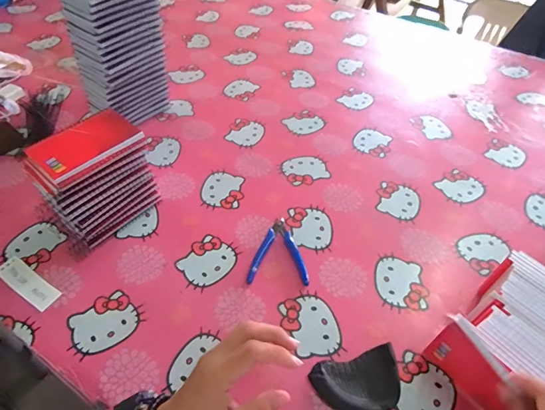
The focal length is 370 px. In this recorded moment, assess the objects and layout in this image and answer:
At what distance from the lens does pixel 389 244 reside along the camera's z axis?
573 millimetres

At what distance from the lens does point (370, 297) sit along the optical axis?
1.687ft

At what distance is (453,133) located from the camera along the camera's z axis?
76.2 centimetres

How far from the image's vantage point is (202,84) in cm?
86.0

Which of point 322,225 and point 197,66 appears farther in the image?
point 197,66

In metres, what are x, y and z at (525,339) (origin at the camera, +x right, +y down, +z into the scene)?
(0.274, 0.145, 0.401)

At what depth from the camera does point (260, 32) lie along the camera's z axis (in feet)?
3.395

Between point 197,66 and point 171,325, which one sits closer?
point 171,325

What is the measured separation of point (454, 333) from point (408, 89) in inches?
23.87

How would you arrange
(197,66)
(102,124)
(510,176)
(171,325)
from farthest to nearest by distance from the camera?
(197,66) → (510,176) → (102,124) → (171,325)

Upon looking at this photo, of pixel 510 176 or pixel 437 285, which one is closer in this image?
pixel 437 285

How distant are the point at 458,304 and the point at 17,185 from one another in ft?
2.337

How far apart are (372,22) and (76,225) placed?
102.4 cm

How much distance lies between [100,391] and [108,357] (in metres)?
0.037

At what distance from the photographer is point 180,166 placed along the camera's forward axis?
67.1 centimetres

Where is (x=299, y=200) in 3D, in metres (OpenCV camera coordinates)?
(0.045, -0.008, 0.624)

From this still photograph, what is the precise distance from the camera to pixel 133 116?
73.2 centimetres

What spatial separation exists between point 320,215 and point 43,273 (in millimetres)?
418

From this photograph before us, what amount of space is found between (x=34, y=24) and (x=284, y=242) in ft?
3.191

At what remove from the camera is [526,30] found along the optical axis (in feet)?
4.957

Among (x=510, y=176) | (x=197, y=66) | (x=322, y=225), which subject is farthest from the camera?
(x=197, y=66)

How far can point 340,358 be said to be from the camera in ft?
1.491

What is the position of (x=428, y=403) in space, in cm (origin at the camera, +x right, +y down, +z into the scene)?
(18.0, 22.9, 42.8)
